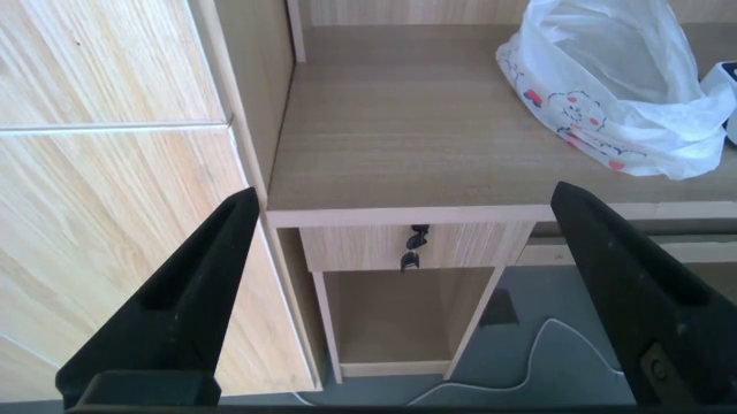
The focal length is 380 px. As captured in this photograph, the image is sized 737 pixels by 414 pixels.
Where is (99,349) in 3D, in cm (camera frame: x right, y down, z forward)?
(-5.3, 2.6, 7.3)

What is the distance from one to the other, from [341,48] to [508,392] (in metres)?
0.925

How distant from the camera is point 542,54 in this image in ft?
1.602

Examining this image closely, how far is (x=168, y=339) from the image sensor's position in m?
0.075

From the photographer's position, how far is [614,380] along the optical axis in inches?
39.61

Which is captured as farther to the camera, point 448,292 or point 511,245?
point 448,292

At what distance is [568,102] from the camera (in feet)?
1.511

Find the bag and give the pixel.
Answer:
(623, 93)

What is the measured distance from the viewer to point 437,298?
0.977 metres

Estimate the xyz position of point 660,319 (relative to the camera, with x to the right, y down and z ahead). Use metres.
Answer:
(0.063, 0.022, 0.081)

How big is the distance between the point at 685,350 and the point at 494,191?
0.381 metres

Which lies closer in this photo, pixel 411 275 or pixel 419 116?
pixel 419 116

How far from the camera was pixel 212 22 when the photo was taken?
0.282 meters

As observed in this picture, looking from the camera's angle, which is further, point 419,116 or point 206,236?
point 419,116

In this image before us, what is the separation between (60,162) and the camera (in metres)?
0.367

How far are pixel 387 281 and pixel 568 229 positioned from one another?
0.902 metres

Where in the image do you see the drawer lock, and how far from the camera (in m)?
(411,248), 0.468 m

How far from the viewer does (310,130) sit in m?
0.515

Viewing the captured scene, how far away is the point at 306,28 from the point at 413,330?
0.715 metres
